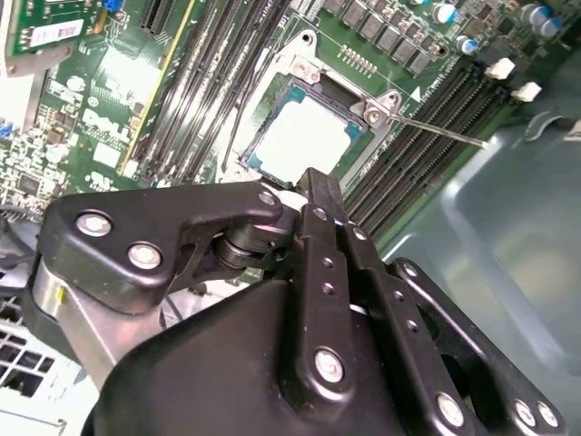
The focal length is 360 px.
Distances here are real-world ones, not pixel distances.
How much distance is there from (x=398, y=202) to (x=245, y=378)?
0.189 m

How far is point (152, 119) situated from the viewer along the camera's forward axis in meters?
0.186

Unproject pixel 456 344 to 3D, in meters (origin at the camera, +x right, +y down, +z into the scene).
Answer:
(0.048, 0.037, 0.102)

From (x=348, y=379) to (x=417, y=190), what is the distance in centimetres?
18.2

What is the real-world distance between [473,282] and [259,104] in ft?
0.470

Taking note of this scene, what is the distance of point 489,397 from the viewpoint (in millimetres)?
86

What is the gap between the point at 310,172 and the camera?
0.160 m

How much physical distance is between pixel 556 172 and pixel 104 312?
19.1cm

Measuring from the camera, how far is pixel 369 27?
17.1cm

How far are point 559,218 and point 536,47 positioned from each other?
0.092 m

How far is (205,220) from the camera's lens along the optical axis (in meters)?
0.091

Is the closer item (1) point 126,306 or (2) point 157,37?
(1) point 126,306

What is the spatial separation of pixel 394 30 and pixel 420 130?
0.057 m

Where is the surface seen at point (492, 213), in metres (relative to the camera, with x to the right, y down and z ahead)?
(0.107, -0.002, 0.188)

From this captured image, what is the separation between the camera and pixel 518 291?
15.4 centimetres

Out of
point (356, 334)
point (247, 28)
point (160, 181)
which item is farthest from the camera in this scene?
point (160, 181)

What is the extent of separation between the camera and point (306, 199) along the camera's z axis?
0.142m

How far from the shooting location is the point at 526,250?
0.161 meters

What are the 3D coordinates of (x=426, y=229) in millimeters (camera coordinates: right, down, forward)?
(86, 8, 225)

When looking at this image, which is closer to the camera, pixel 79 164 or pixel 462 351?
pixel 462 351

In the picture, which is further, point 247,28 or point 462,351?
point 247,28

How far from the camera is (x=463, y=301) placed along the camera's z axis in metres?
0.176

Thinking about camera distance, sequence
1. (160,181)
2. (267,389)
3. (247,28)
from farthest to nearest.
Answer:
(160,181) → (247,28) → (267,389)
